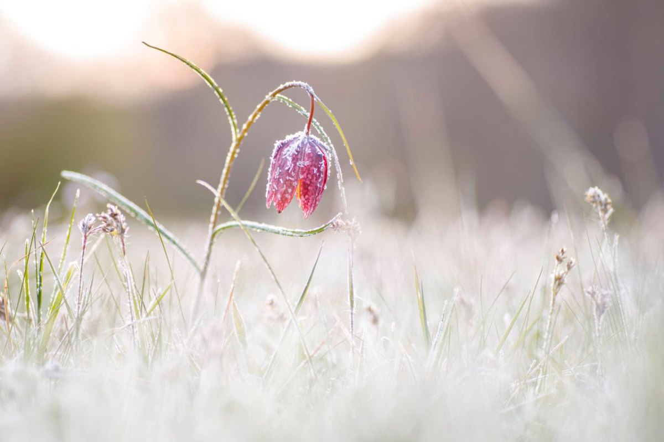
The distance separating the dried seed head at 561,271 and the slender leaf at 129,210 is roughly 21 centimeters.
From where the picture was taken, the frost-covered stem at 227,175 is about 43 centimeters away.
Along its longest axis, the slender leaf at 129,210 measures 7 centimeters.
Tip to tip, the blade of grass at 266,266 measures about 10 centimeters.
